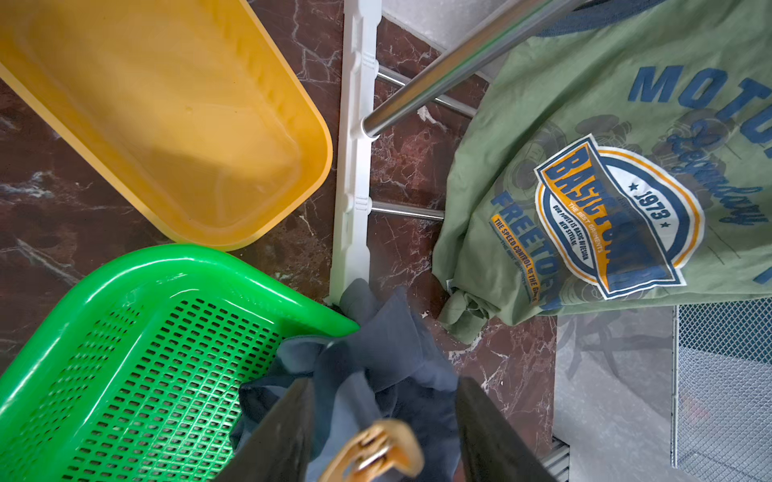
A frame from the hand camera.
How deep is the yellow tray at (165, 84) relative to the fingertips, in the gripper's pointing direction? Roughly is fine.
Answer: 221 millimetres.
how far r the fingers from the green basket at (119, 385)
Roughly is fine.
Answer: 275 millimetres.
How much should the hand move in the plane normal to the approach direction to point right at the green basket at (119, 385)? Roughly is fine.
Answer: Left 229 millimetres, then down 122 millimetres.
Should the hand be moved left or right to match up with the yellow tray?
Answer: Left.
